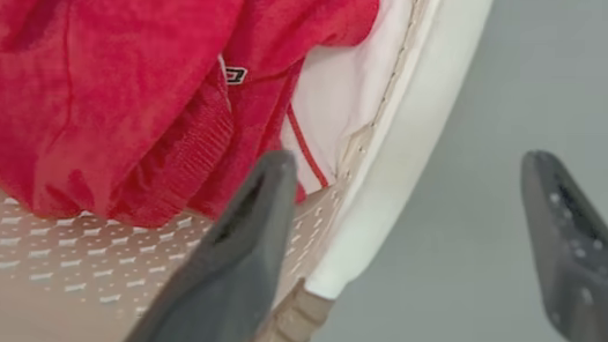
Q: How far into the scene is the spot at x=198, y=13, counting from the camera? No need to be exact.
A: 25 cm
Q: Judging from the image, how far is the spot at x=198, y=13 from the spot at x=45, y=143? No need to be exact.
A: 8 cm
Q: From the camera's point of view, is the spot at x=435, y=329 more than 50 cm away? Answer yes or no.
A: No
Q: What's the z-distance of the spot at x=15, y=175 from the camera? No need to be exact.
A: 26 cm
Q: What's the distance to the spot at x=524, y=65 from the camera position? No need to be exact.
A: 28 cm
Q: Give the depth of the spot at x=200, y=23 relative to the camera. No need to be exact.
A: 25 cm
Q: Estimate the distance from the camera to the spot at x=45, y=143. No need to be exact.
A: 25 cm
